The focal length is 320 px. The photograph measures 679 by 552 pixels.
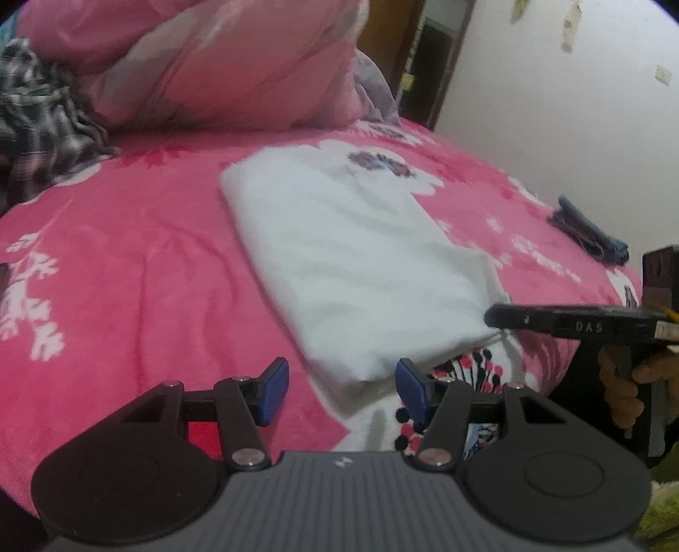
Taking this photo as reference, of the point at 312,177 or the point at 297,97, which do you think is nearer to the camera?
the point at 312,177

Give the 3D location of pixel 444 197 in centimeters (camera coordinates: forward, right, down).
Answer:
(48.8, 16.9, -15.5)

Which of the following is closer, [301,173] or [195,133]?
[301,173]

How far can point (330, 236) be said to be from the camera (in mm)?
257

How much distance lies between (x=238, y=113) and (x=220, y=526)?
61.1 centimetres

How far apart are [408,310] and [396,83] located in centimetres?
291.8

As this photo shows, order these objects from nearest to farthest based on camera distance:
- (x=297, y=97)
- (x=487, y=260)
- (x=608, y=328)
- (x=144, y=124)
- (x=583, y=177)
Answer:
(x=608, y=328) → (x=487, y=260) → (x=144, y=124) → (x=297, y=97) → (x=583, y=177)

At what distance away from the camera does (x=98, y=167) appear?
32.9 cm

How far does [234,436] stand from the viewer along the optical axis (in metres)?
0.069

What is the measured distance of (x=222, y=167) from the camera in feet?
1.261

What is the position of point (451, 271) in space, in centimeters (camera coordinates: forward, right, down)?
(27.3, 9.8, -1.8)

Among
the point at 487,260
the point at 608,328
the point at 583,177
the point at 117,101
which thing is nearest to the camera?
the point at 608,328

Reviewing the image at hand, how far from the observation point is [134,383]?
0.458ft

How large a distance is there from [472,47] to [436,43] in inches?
33.50

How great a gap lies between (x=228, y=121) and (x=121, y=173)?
0.840 feet

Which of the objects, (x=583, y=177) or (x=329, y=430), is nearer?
(x=329, y=430)

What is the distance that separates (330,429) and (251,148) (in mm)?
458

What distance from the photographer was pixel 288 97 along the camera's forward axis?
1.712ft

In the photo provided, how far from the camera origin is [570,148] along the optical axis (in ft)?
4.040

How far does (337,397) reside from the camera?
17.0 centimetres

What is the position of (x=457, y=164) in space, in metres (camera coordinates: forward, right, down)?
(0.742, 0.301, -0.331)

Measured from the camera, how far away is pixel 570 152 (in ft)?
4.085

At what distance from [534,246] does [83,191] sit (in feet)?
2.102
